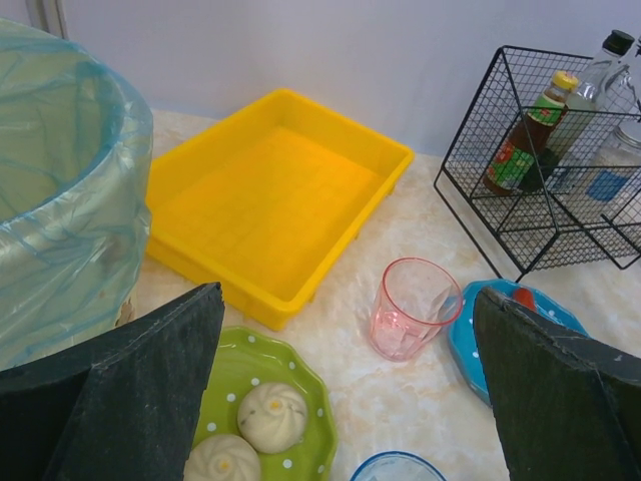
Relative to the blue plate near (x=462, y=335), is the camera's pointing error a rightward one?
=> No.
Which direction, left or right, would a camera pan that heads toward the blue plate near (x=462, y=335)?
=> Right.
